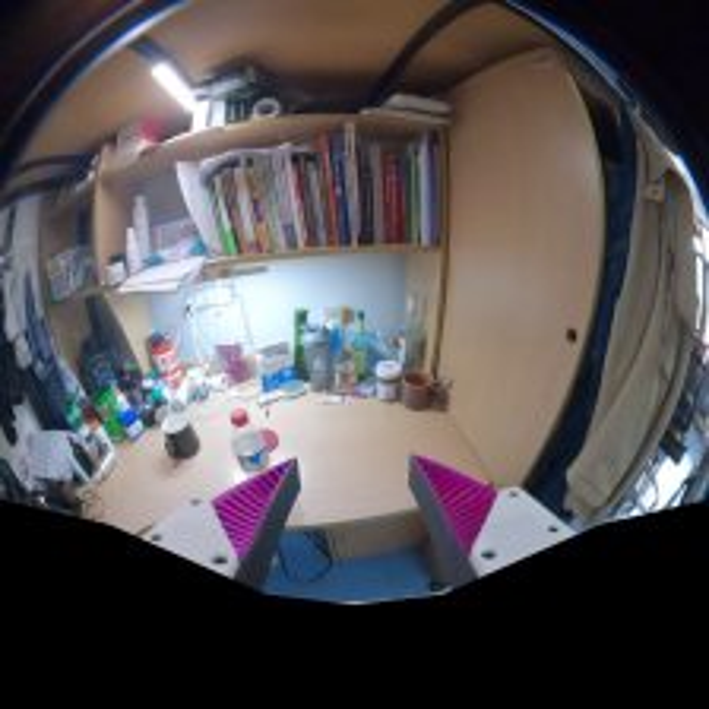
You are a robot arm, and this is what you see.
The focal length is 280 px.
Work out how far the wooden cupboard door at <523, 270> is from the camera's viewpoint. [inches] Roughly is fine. 17
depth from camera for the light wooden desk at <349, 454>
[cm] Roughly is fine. 69
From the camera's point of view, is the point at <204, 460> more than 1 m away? no
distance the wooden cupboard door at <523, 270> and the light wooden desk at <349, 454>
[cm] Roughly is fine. 60
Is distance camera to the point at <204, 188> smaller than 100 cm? yes
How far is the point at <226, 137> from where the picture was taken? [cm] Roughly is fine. 50
